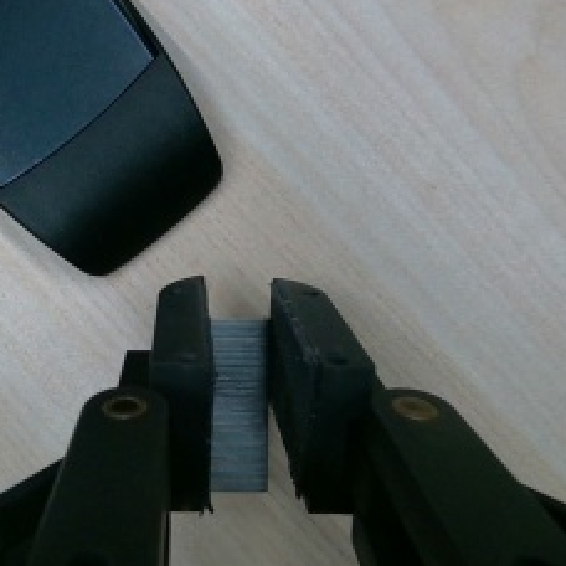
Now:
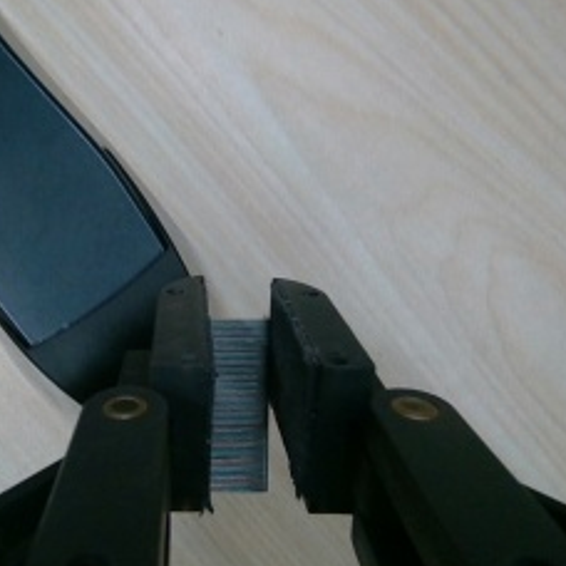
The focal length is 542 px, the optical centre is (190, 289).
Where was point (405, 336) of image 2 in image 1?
[468, 161]
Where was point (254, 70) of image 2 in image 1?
out of view
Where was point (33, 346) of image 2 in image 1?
[0, 187]
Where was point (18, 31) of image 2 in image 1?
out of view
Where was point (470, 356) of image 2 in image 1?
[553, 182]
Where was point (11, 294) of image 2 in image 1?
out of view
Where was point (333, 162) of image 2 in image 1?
out of view
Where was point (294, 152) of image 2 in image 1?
out of view
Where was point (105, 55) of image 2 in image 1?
out of view
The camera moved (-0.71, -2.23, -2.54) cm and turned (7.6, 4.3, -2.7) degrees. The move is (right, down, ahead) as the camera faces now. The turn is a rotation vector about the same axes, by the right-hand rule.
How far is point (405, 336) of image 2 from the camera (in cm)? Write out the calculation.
Match in image 1: (468, 161)
Lens distortion: small
With the camera's turn undone = (468, 161) rotated by (-7.6, -4.3, 2.7) degrees = (417, 250)
Shift in y = 250 − 336 = -86 px
Pixels from centre = 250 − 289 = -39 px
Depth = (focal length × move down − pixels from centre × move ahead) / shift = (542 × (-2.23) − (-39) × (-2.54)) / (-86) = (-1208.66 − 99.06) / (-86) = -1307.72 / (-86) = 15.2 cm
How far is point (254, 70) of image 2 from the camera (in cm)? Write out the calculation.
Match in image 1: out of view, so can't triangulate
Depth ≈ 16.2 cm
